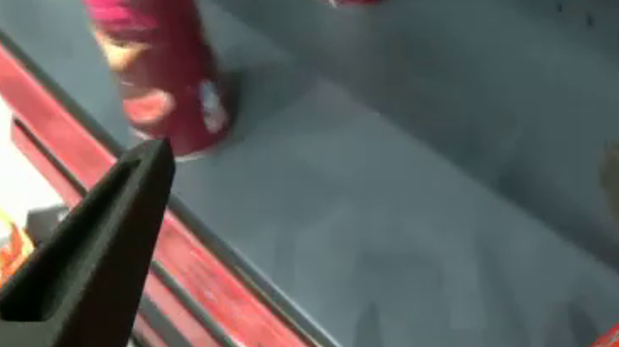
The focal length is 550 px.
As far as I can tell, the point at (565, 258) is 29.4 cm from the camera.
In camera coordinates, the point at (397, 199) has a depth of 32.6 cm.
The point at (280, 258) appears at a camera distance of 31.1 cm.
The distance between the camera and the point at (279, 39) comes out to 41.8 cm.
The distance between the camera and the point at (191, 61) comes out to 30.4 cm.
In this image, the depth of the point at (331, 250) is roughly 31.1 cm.
